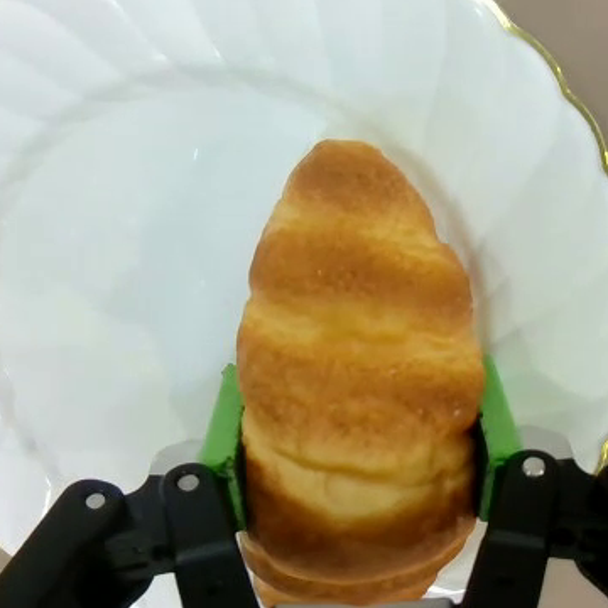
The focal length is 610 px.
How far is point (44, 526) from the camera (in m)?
0.086
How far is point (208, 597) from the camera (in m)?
0.075
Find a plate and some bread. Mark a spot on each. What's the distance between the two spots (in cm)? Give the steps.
Plate: pixel (41, 233), depth ~ 15.7 cm
Bread: pixel (358, 350), depth ~ 11.0 cm
Difference in the image plane ~ 8.8 cm
Depth difference = 15.7 - 11.0 = 4.7 cm
Distance = sqrt(difference in the image plane**2 + depth difference**2) = sqrt(8.8**2 + 4.7**2) = 10.0 cm
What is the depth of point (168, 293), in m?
0.158
